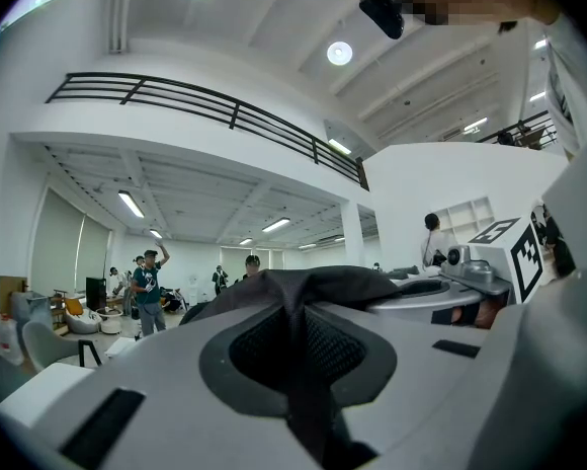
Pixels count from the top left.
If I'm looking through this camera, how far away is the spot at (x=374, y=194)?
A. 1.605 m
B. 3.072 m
B

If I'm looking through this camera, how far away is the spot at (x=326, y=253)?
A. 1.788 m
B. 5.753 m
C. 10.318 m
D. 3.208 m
B

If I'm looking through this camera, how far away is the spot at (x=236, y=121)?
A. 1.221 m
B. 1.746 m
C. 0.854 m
B

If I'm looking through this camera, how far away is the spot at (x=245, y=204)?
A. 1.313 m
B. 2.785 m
B

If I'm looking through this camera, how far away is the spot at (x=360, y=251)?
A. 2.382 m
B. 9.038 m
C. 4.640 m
A

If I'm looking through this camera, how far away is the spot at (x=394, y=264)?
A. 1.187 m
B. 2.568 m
B

